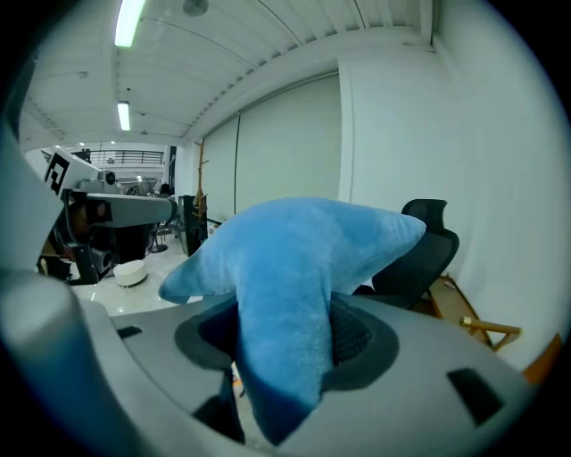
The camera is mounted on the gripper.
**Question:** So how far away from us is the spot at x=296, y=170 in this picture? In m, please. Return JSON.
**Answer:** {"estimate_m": 1.411}

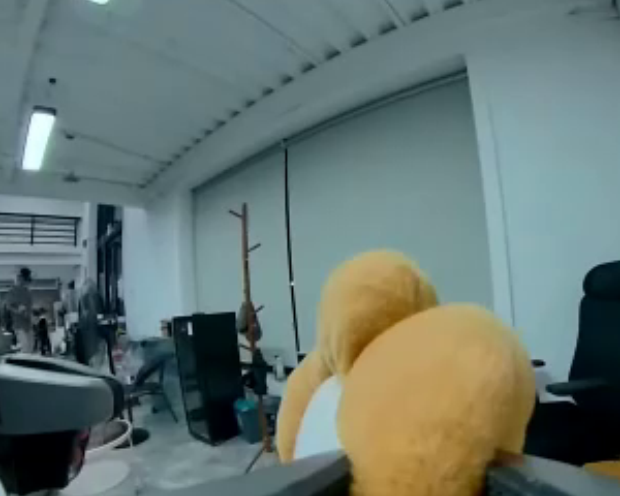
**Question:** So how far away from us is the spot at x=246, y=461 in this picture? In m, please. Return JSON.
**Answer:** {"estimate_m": 1.926}

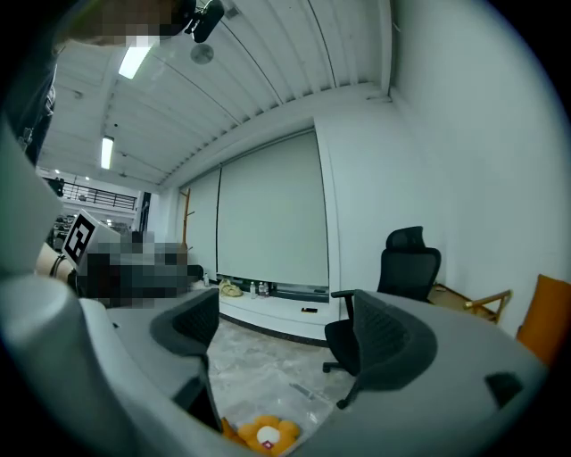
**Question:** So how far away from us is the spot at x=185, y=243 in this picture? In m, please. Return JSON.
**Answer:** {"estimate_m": 1.227}

